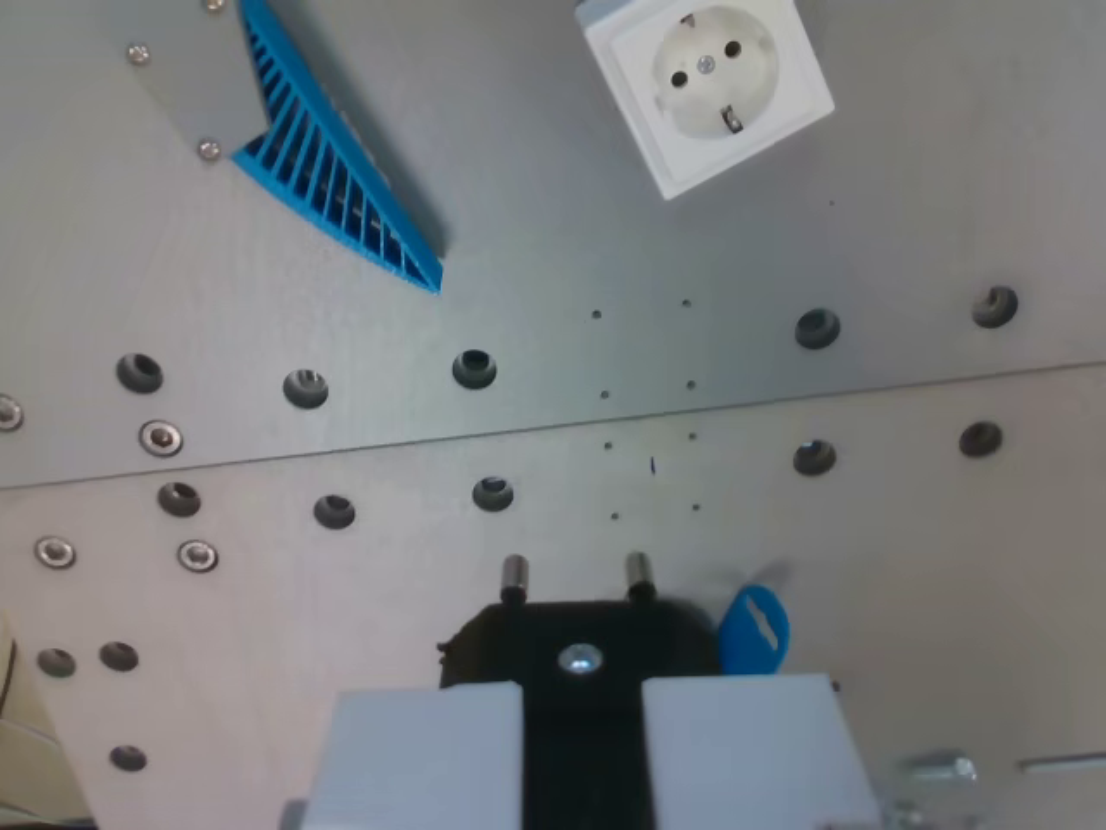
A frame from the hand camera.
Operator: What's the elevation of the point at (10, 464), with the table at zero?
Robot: It's 0 mm up.
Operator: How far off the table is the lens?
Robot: It's 392 mm up.
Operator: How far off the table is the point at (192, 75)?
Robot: It's 40 mm up.
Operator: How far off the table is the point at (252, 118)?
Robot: Its height is 39 mm.
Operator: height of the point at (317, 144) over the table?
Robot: Its height is 24 mm.
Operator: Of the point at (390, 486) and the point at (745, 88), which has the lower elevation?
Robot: The point at (390, 486) is lower.
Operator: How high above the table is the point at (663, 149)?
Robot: It's 50 mm up.
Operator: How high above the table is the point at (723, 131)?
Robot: Its height is 44 mm.
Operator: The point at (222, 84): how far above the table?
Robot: Its height is 39 mm.
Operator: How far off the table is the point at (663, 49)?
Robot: It's 46 mm up.
